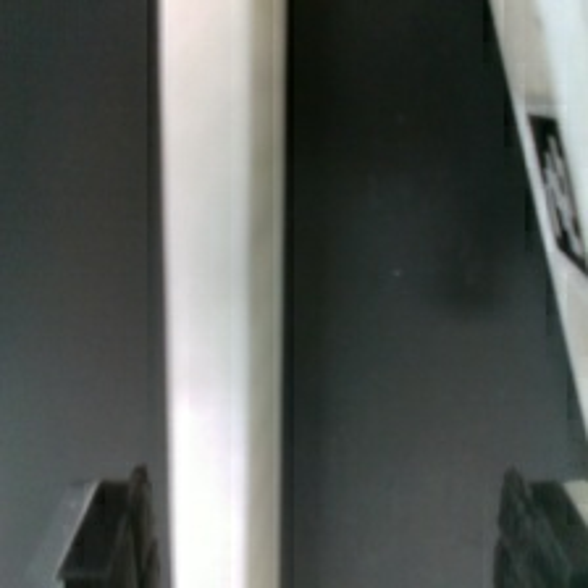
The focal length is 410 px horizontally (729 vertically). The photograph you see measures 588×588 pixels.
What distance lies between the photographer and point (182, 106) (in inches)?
3.71

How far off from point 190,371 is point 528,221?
8.9cm

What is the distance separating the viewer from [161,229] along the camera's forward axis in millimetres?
133

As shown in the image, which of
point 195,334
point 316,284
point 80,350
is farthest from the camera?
point 80,350

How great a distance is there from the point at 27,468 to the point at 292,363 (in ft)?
0.36

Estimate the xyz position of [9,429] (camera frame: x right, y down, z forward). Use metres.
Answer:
(-0.110, 0.030, 0.158)

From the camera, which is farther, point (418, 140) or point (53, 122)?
point (53, 122)

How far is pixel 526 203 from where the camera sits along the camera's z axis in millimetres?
108

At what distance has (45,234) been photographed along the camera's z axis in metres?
0.14

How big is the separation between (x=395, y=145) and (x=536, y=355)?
1.96 inches

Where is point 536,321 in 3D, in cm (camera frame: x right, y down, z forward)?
(6.4, 0.5, 11.1)

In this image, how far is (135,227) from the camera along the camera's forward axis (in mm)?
134

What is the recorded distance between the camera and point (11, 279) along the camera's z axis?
14.8 centimetres

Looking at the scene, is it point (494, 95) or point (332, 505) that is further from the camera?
point (332, 505)

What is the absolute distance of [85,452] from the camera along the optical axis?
15.1 centimetres

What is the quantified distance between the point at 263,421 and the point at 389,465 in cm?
4.4

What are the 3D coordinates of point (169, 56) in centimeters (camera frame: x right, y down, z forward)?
(-2.9, -2.9, 9.3)

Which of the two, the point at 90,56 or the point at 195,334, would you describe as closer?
the point at 195,334

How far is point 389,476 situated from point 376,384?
0.02m

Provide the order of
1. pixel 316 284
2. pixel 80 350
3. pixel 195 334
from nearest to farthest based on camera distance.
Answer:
pixel 195 334 → pixel 316 284 → pixel 80 350

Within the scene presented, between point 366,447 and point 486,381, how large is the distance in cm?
3.6

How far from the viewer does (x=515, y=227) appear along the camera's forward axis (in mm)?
109

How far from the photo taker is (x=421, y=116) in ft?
0.36
